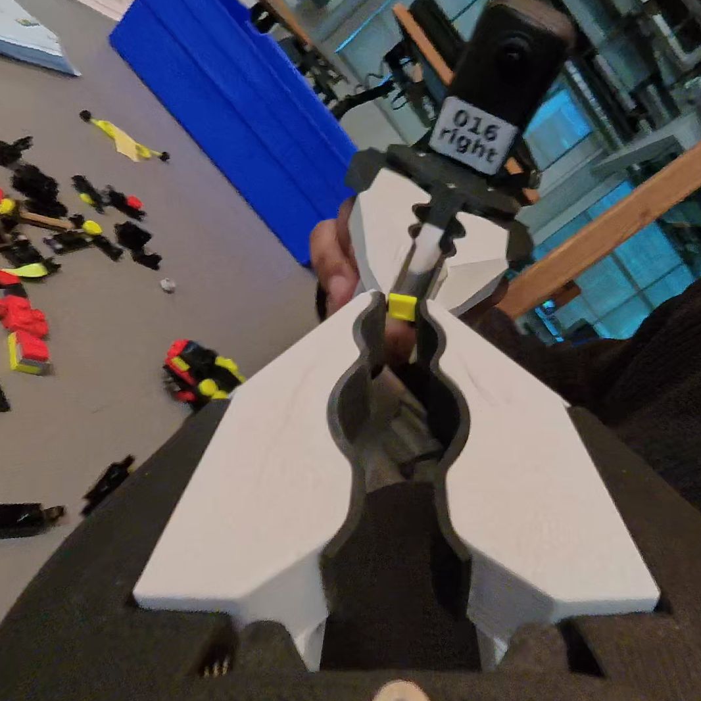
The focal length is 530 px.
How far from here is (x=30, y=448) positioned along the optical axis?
195 mm

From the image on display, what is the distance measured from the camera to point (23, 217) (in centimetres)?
26.4

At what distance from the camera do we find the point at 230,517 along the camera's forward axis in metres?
0.08

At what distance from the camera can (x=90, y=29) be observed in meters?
0.50

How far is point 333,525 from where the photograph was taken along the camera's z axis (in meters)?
0.07

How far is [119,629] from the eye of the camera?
2.53 inches

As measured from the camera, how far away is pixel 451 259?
18.0cm

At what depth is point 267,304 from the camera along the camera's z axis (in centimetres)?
42.8

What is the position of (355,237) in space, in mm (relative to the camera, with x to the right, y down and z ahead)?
(4, -41, 195)

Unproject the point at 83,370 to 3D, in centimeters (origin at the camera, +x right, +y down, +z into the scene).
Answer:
(-10.9, 0.9, 23.7)

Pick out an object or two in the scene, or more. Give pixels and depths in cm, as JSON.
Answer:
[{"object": "small yellow brick", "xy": [402, 306], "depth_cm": 14.4}, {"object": "bench", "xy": [202, 202], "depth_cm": 44.9}]
